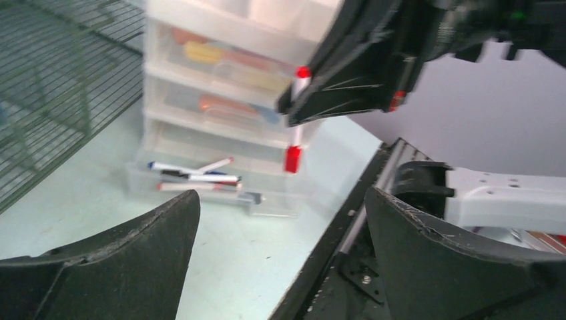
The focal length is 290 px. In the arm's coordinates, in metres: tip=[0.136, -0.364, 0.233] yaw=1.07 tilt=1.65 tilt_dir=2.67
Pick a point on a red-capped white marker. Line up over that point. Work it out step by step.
Red-capped white marker: pixel (303, 76)
Going straight down, the gripper lands at: (206, 318)
Error right in the image ≈ 0.009 m
Error up in the image ≈ 0.096 m
Image right, in the arm's axes = (cos(yaw), sin(yaw)) = (cos(1.07), sin(1.07)) = (0.480, 0.877)
Image up, in the arm's axes = (-sin(yaw), cos(yaw)) = (-0.877, 0.480)
Move = error right * image right + error up * image up = 0.009 * (0.480, 0.877) + 0.096 * (-0.877, 0.480) = (-0.080, 0.054) m
Target = tip + move = (0.136, -0.364) + (-0.080, 0.054) = (0.056, -0.310) m
Distance to move = sqrt((-0.080)^2 + 0.054^2) = 0.097 m
Already lined up (within 0.02 m)? 0.097 >= 0.02, so no
